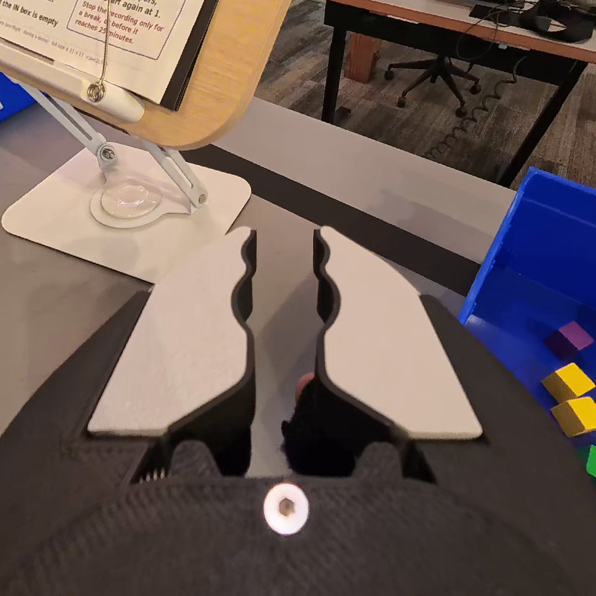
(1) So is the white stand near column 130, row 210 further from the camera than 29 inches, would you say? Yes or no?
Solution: No.
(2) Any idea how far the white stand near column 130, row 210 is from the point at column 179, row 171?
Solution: Approx. 3.2 inches.
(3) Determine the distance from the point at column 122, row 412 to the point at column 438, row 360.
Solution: Approx. 2.5 inches.
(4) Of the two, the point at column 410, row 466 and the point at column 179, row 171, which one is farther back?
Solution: The point at column 179, row 171.
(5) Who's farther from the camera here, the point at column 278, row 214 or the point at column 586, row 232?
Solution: The point at column 278, row 214.
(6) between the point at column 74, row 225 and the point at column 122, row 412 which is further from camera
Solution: The point at column 74, row 225.
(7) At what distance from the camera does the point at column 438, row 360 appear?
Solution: Approx. 3.1 inches.
